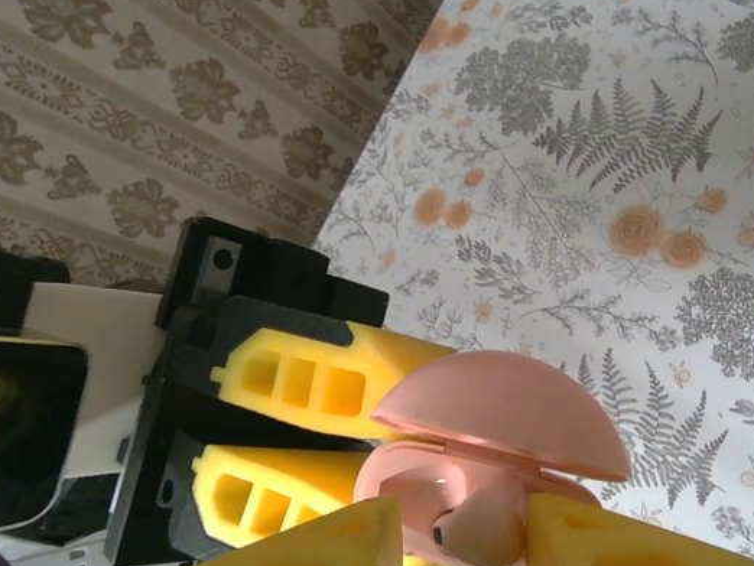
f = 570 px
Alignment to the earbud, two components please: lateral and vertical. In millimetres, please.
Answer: 3 mm right / 2 mm down
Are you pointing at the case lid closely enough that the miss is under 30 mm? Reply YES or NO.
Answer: YES
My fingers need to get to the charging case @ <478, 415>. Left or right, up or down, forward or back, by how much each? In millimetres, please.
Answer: 3 mm right / 16 mm up / 7 mm forward
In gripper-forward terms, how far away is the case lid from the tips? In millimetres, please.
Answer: roughly 8 mm
